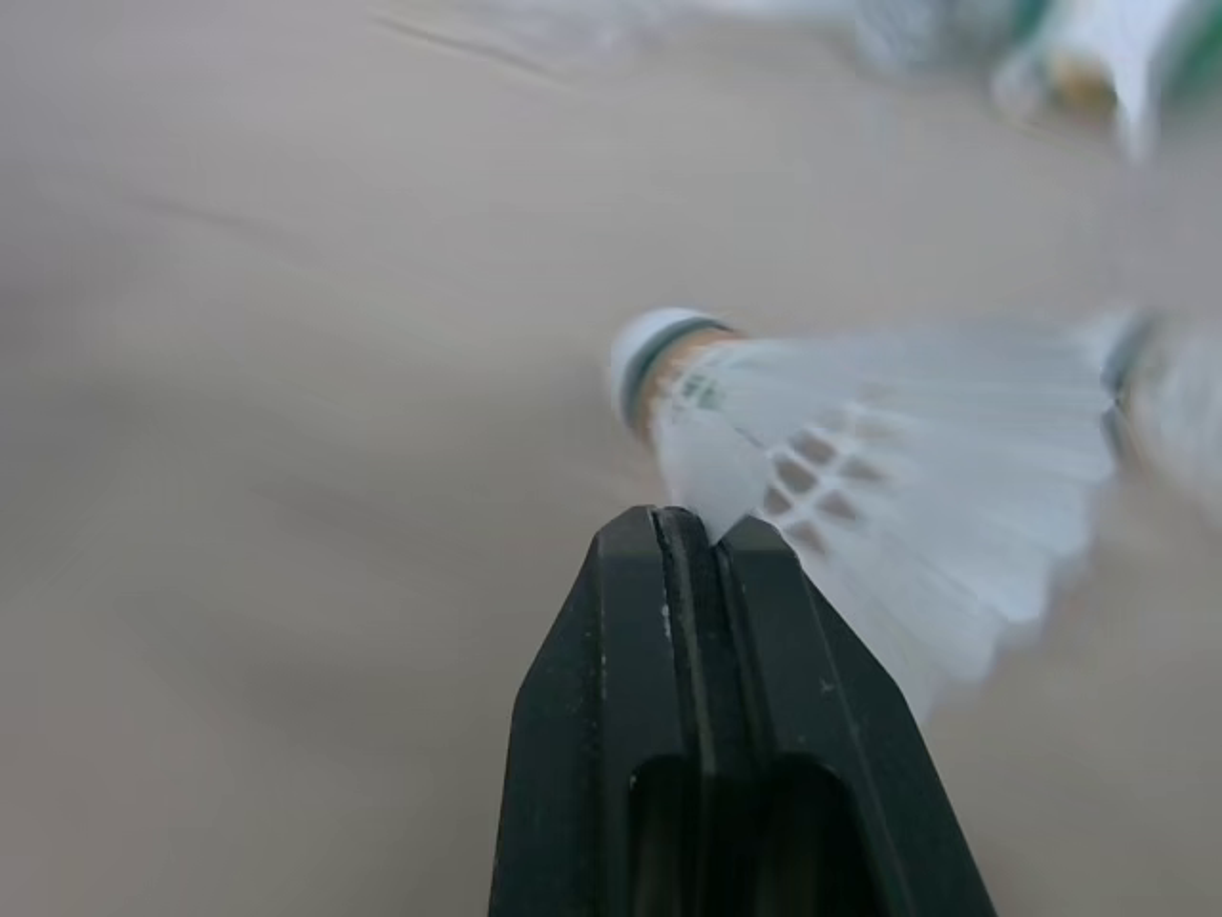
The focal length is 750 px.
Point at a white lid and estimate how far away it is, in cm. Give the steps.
Location: (642, 339)
Edges: (609, 395), (691, 309)
Apparent span = √((691 − 609)² + (395 − 309)²) = 119 px
Actual span ≈ 2.3 cm
Distance = focal length × actual span ÷ apparent span = 750 × 2.3 ÷ 119 = 14.5 cm
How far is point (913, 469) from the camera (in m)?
0.139
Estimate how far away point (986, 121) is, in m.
0.362
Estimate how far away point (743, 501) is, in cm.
11.3
